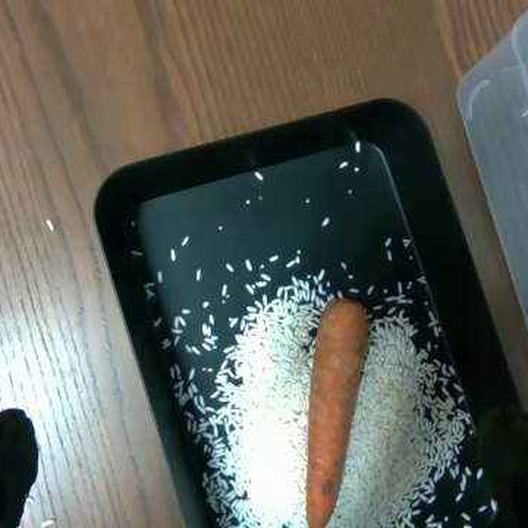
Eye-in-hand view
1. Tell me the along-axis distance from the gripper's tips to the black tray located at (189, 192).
approximately 20.0 centimeters
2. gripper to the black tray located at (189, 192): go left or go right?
left
